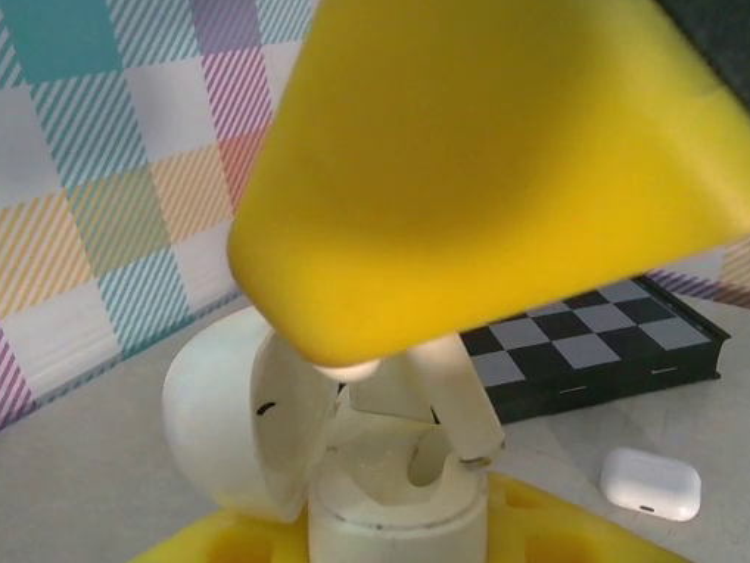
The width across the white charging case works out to 3.9 cm.
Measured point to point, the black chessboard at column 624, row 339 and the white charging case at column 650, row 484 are 13.7 cm apart.
